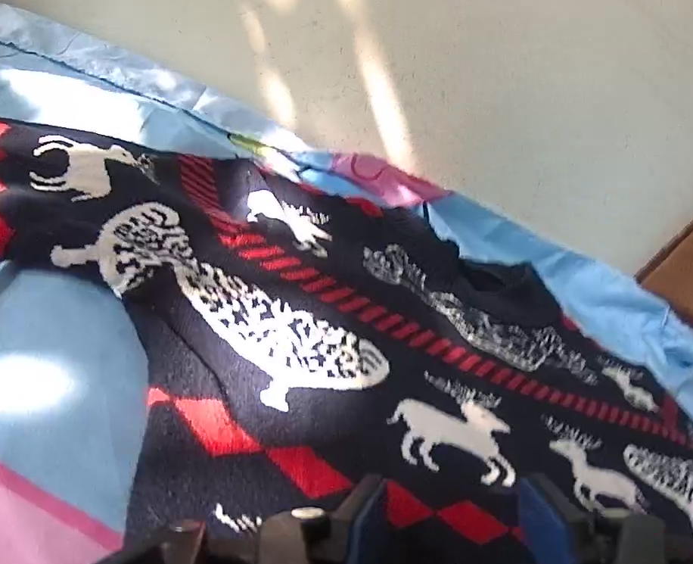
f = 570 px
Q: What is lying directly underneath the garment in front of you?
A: A light blue and pink cloth
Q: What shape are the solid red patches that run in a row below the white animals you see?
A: They are diamond-shaped.
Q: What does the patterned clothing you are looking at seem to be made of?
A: It seems to be made of knitted yarn, such as wool.
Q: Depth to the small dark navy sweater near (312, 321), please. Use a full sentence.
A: The camera sees the small dark navy sweater near (312, 321) at a depth of 212 mm.
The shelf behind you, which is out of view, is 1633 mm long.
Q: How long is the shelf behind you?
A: 1633 mm
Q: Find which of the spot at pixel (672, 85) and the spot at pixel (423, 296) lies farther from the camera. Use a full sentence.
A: Given the spot at pixel (672, 85) and the spot at pixel (423, 296), the farther one from the lens is the spot at pixel (672, 85).
